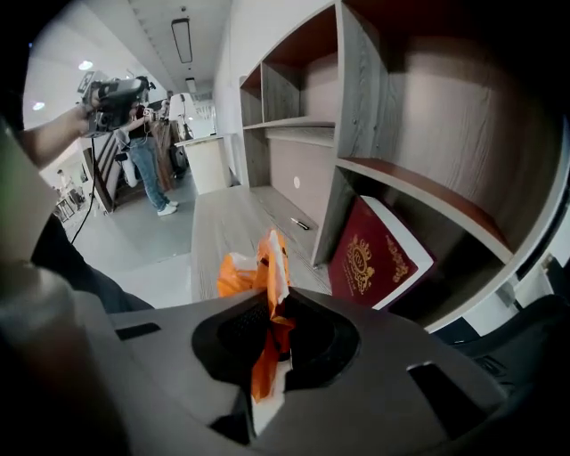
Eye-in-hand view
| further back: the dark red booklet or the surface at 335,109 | The surface at 335,109 |
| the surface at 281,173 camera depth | 64.6 cm |
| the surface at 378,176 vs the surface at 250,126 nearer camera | The surface at 378,176 |
